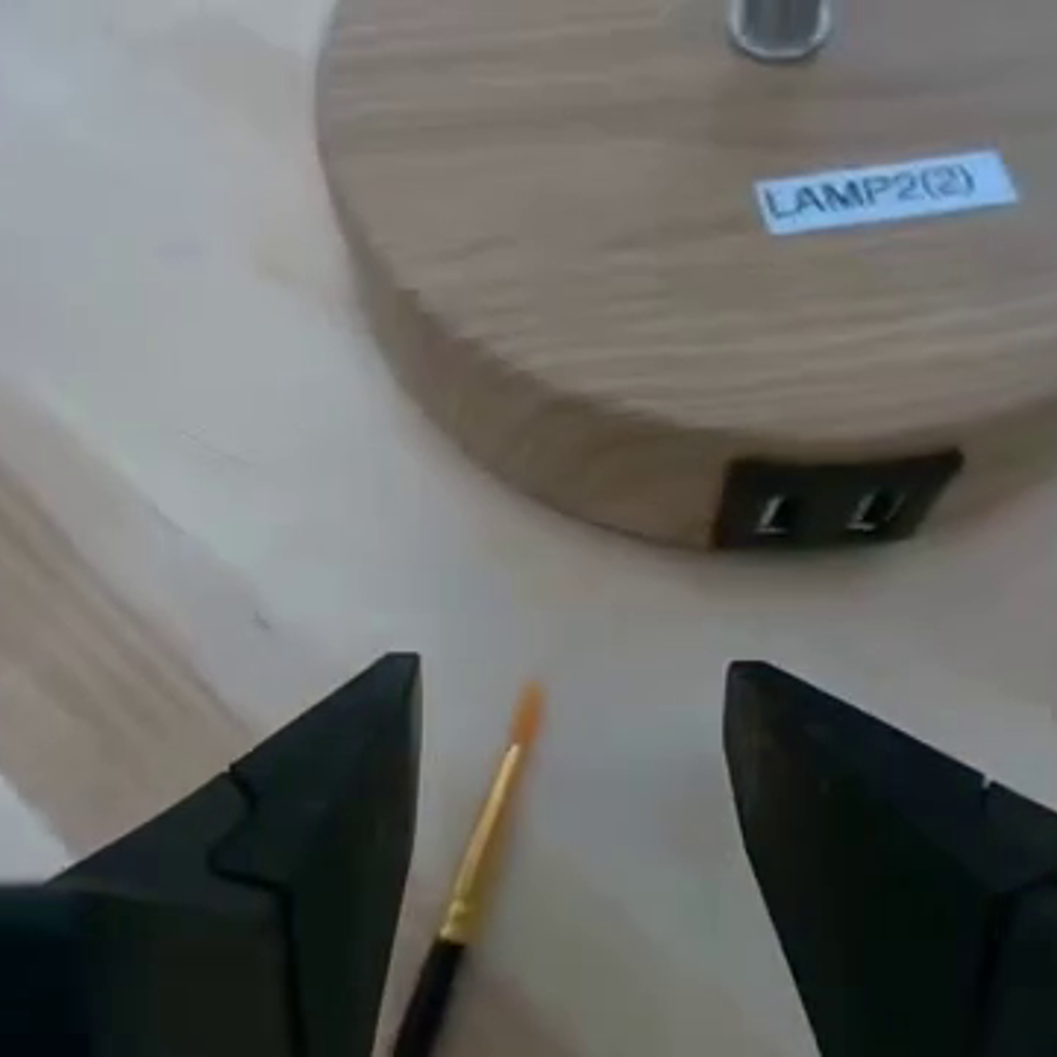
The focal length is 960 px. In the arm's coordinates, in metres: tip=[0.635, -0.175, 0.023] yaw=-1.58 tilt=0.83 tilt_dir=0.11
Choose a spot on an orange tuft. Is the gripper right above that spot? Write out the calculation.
Orange tuft: pixel (529, 709)
Going straight down, the gripper lands at: (586, 741)
Error right in the image ≈ -0.007 m
Error up in the image ≈ 0.005 m
Image right, in the arm's axes = (cos(yaw), sin(yaw)) = (cos(-1.58), sin(-1.58)) = (-0.009, -1.000)
Image up, in the arm's axes = (-sin(yaw), cos(yaw)) = (1.000, -0.009)
Move = error right × image right + error up × image up = -0.007 × (-0.009, -1.000) + 0.005 × (1.000, -0.009) = (0.005, 0.007) m
New position = tip + move = (0.635, -0.175) + (0.005, 0.007) = (0.640, -0.168) m
Distance to move = √(0.005² + 0.007²) = 0.009 m
Lined up (within 0.02 m)? 0.009 < 0.02, so yes
